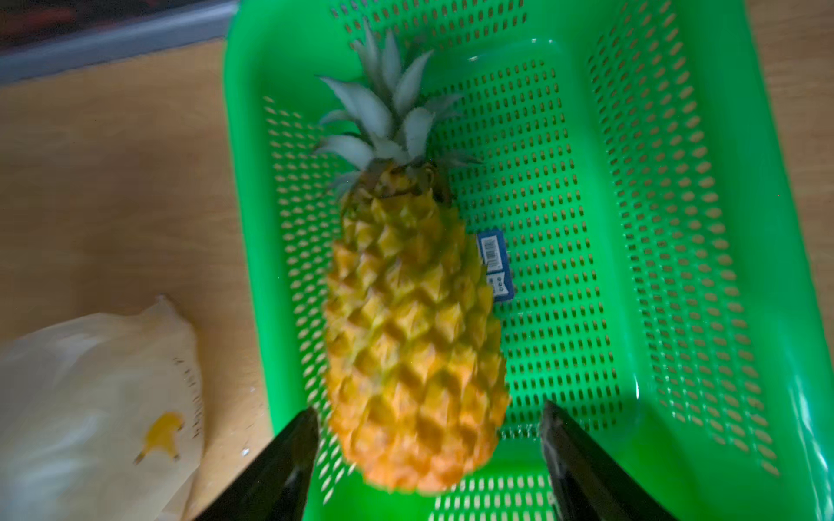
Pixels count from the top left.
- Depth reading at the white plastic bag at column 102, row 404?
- 20.7 cm.
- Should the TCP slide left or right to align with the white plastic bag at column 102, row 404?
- Left.
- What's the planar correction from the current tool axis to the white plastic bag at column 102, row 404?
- 22.9 cm to the left; 9.1 cm down.
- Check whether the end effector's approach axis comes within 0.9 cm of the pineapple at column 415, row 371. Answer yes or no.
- No.
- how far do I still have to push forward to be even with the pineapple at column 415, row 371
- 4.0 cm.
